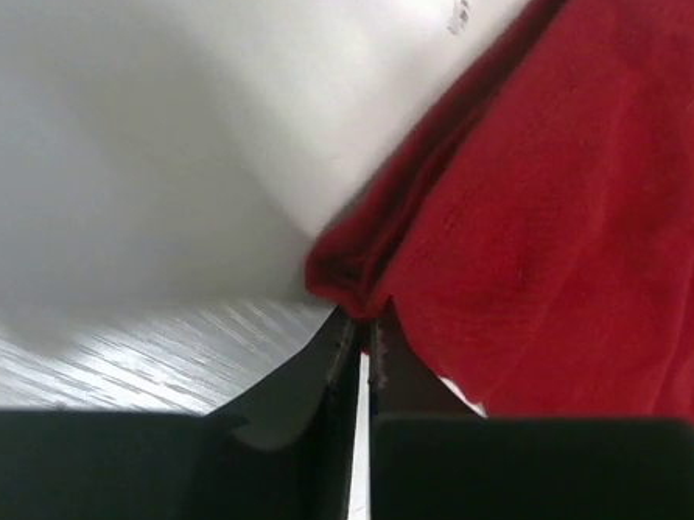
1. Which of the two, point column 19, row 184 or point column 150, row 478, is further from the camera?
Point column 19, row 184.
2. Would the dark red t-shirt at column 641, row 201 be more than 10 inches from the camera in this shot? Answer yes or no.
No.
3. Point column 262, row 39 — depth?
4.4 inches.
